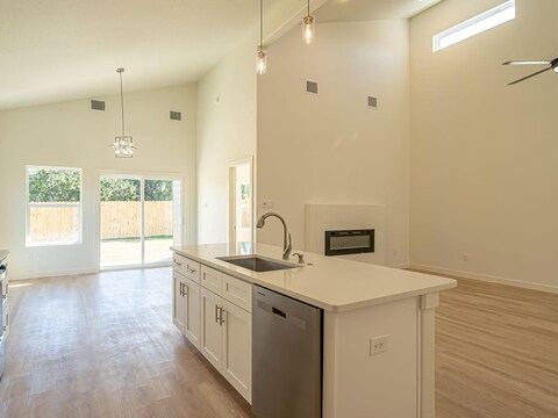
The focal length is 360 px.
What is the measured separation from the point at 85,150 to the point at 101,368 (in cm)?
489

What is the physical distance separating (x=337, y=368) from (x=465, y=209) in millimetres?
5571

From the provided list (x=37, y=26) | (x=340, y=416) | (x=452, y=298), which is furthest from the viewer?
(x=452, y=298)

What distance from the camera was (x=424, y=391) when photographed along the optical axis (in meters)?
1.77

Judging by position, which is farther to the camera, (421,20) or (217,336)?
(421,20)

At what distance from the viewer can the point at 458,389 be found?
241 centimetres

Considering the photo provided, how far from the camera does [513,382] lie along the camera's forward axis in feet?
8.19

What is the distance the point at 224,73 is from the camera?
20.3 feet

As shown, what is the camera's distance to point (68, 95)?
603cm

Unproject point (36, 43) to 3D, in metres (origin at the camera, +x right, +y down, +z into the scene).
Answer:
(-2.47, -1.69, 3.66)

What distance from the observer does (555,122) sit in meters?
5.04

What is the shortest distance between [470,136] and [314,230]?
313 cm

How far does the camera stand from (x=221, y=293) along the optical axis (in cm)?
239

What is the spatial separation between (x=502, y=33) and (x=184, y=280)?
237 inches

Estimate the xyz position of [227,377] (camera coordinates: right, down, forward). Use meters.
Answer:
(-0.34, 1.11, 2.34)

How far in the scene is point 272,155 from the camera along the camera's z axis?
17.7 feet

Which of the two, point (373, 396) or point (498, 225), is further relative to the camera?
point (498, 225)

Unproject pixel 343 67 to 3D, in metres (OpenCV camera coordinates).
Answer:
(1.14, -2.48, 6.26)

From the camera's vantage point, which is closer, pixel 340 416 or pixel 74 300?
pixel 340 416

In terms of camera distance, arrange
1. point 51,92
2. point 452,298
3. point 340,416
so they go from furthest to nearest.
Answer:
1. point 51,92
2. point 452,298
3. point 340,416

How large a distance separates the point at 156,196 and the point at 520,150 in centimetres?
651

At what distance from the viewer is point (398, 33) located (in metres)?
6.99

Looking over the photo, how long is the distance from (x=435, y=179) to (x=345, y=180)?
1787mm
